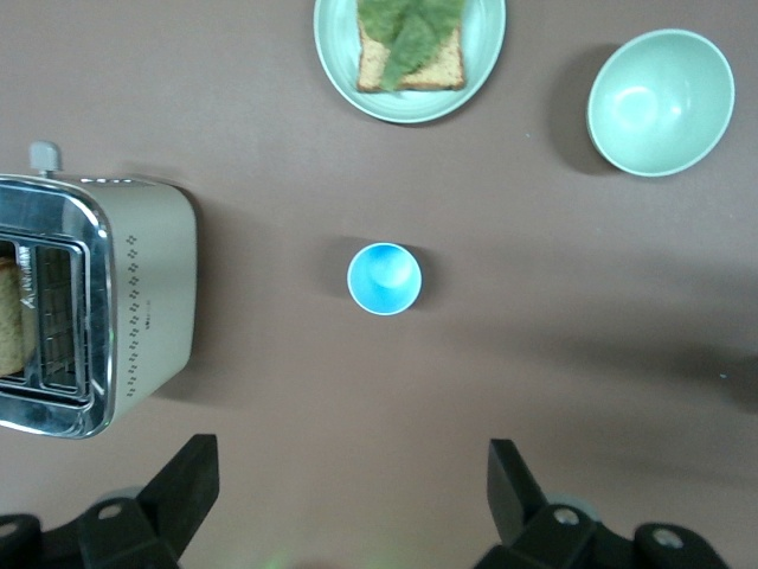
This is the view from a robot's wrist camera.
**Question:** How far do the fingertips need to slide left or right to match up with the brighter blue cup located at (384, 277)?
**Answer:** right: 1.2 centimetres

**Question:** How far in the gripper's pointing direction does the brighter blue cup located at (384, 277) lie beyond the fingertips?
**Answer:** about 40.0 centimetres

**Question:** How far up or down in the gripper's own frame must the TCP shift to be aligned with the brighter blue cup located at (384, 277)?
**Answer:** up: 4.1 centimetres

